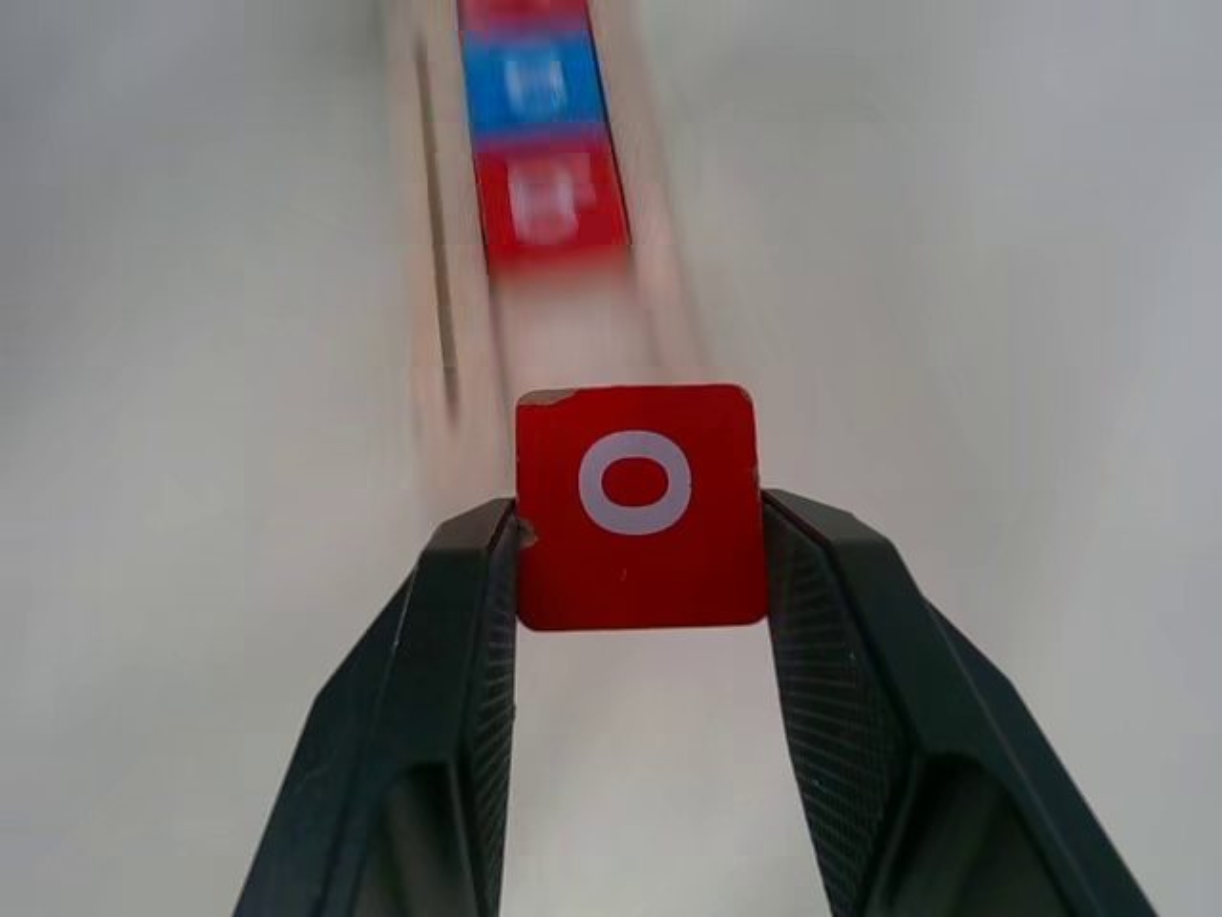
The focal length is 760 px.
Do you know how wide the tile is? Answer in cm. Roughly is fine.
Just about 3 cm.
